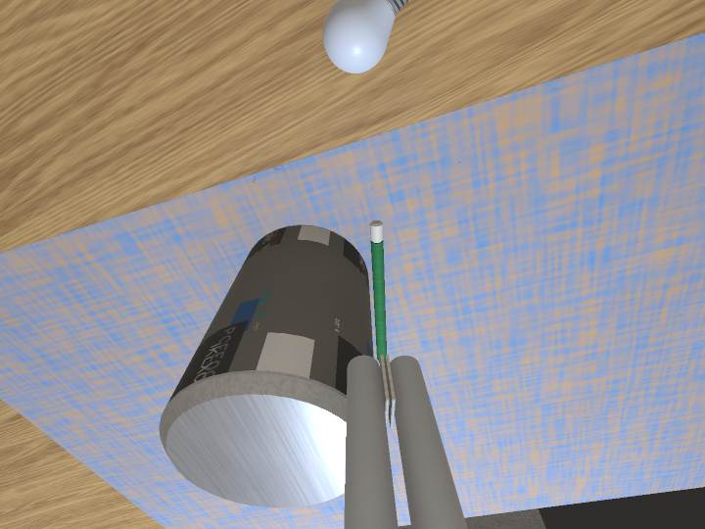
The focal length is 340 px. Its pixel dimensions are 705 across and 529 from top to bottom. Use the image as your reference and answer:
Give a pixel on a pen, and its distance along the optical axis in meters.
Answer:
[379,286], 0.202 meters

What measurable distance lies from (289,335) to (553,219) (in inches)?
6.23

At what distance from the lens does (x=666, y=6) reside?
5.48 inches

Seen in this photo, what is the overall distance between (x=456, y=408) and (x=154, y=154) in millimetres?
268

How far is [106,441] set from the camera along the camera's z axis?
0.975 feet

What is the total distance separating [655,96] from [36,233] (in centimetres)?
32.5

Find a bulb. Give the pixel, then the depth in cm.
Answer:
(358, 32), 12.3 cm

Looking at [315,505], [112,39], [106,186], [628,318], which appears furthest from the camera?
[315,505]

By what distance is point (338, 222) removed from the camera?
0.189m

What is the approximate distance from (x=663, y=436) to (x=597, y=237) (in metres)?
0.224

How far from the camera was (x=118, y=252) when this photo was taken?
0.200m

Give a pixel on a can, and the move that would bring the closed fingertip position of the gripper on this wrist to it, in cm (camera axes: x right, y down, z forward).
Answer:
(275, 375), offset (-3.2, 0.0, -0.6)

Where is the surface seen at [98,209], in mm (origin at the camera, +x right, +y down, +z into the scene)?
(-138, -30, 186)

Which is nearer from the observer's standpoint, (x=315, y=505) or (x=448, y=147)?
(x=448, y=147)

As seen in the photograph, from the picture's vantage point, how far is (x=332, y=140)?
6.58 inches

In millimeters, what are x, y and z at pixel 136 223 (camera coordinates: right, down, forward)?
(-120, -23, 190)

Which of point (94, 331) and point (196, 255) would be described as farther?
point (94, 331)

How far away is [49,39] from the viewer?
14.6cm

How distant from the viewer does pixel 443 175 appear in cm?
17.5

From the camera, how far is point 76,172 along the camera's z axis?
17.6cm
